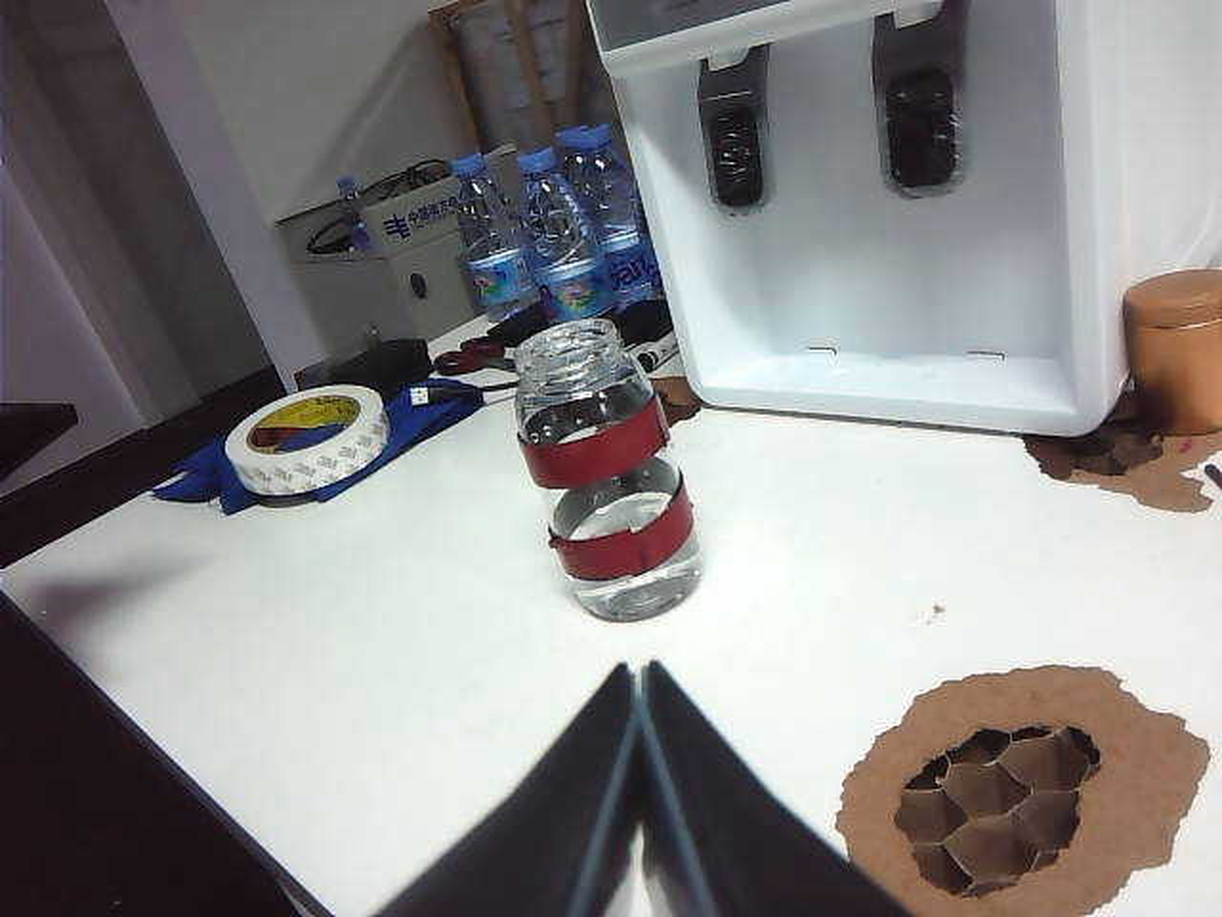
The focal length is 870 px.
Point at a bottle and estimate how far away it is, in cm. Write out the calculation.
Position in the image: (566, 262)
Edges: (525, 246), (591, 224)
Size in pixels = √((591 - 525)² + (246 - 224)²) = 70 px
Real size ≈ 6.2 cm
Distance = focal length · real size / size in pixels = 870 · 6.2 / 70 = 77.1 cm
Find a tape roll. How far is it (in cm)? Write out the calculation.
Position in the image: (270, 469)
Edges: (233, 467), (384, 413)
Size in pixels = √((384 - 233)² + (467 - 413)²) = 160 px
Real size ≈ 11.4 cm
Distance = focal length · real size / size in pixels = 870 · 11.4 / 160 = 62.0 cm
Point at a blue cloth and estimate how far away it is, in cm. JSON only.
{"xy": [210, 476], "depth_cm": 70.9}
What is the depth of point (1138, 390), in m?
0.42
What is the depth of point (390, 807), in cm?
34.8
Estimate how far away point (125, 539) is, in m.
0.67
